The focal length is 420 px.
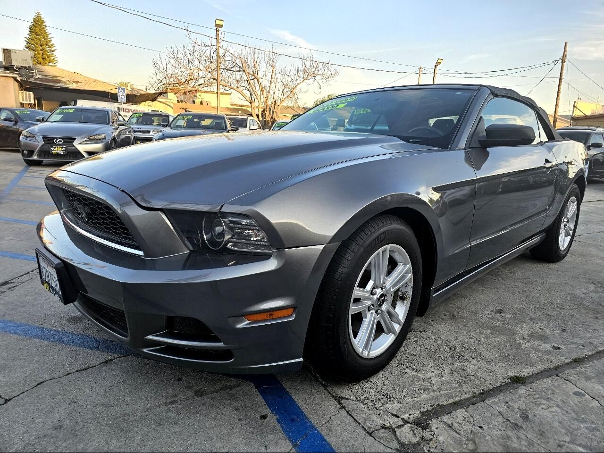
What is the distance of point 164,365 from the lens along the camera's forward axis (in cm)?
214

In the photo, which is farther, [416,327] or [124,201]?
[416,327]

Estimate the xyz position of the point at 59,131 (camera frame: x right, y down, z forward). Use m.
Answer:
(-4.99, -1.96, 8.62)

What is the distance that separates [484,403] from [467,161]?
131cm

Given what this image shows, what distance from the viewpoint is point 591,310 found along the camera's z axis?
301 cm

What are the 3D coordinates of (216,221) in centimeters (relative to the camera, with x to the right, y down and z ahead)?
(-32, -2, 158)

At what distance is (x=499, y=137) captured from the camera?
8.19 feet

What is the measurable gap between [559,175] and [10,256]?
482 centimetres

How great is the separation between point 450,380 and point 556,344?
875 millimetres

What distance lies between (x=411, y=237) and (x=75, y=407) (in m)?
1.69

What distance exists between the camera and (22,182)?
7.47m

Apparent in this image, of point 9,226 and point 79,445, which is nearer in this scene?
point 79,445

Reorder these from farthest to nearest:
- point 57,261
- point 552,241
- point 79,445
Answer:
point 552,241
point 57,261
point 79,445

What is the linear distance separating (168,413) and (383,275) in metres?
1.13

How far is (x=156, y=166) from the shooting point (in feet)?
6.23

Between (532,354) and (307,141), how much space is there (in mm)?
1724

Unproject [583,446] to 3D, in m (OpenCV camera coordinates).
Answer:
(1.11, 0.87, 1.65)

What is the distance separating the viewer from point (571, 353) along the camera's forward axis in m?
2.38

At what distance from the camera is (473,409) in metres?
1.84

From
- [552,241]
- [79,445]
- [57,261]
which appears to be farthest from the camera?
[552,241]

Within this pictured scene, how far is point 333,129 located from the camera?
120 inches

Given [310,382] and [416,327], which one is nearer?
[310,382]

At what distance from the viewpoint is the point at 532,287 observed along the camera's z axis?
3.42 m
